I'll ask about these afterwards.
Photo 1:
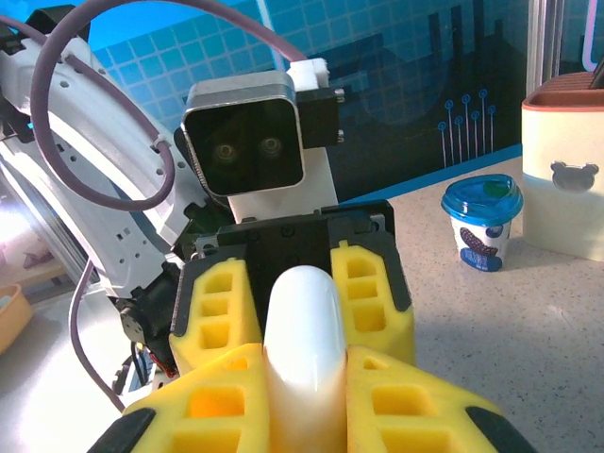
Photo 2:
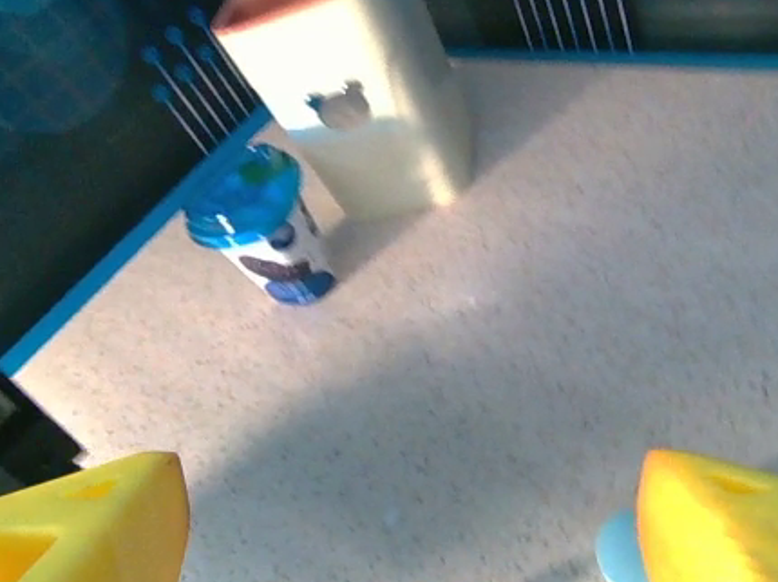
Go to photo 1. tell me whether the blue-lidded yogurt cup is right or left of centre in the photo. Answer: Right.
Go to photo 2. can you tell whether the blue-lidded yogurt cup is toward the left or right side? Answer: Left.
